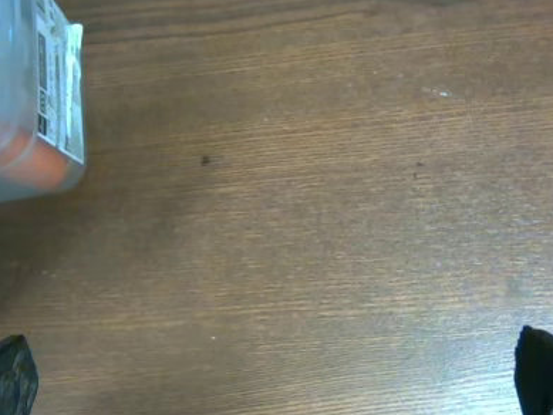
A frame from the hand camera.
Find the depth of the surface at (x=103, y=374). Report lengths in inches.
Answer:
It's roughly 10.2 in from the lens.
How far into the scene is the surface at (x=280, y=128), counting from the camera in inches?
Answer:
11.0 in from the camera.
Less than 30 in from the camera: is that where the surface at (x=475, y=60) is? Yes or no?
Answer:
Yes.
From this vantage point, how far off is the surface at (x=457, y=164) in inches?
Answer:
About 10.7 in.
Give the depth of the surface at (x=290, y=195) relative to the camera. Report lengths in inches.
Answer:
About 10.7 in from the camera.
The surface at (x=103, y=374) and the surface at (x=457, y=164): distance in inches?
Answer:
I'd say 9.3 in.
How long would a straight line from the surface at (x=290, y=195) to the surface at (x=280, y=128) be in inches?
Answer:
1.6 in or so.
